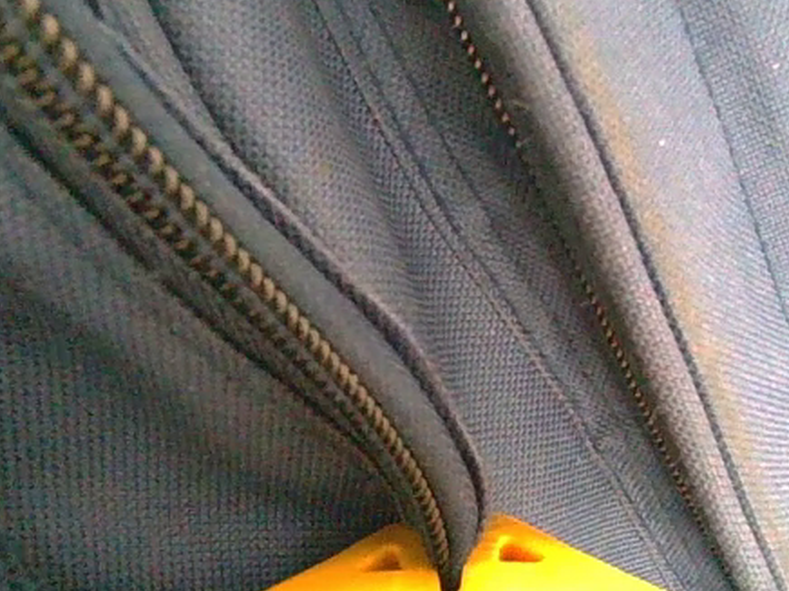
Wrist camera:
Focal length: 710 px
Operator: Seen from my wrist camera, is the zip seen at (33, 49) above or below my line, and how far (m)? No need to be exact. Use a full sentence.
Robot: In the tool frame, the up-or-down offset from the tool line to the zip seen at (33, 49) is 0.07 metres up.
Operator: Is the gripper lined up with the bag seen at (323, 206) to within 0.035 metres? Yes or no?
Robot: No.
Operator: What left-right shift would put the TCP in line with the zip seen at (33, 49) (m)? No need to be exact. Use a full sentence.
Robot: The lateral move that lines the hand up with the zip seen at (33, 49) is 0.03 metres to the left.
